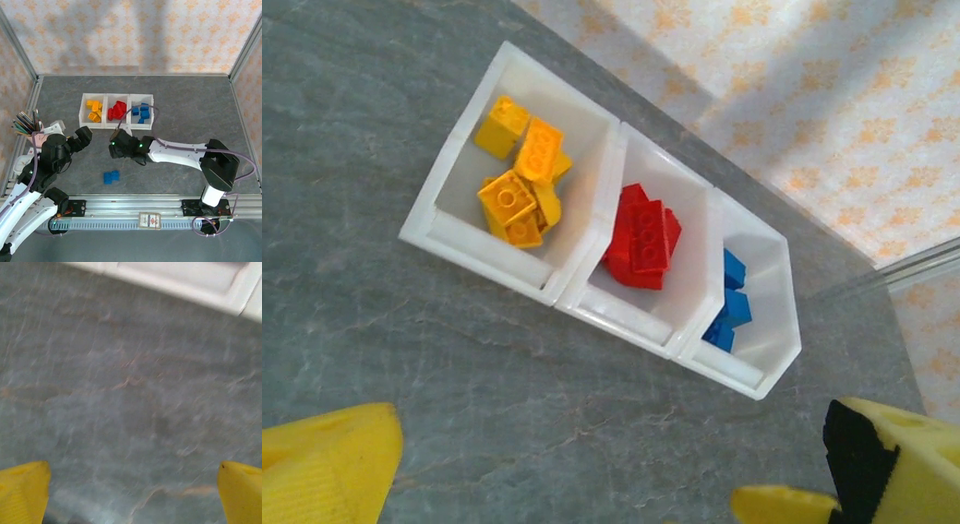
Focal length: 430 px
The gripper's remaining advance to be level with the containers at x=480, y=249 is 20.4 centimetres.
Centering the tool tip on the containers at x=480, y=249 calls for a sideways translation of 9.2 centimetres to the left.
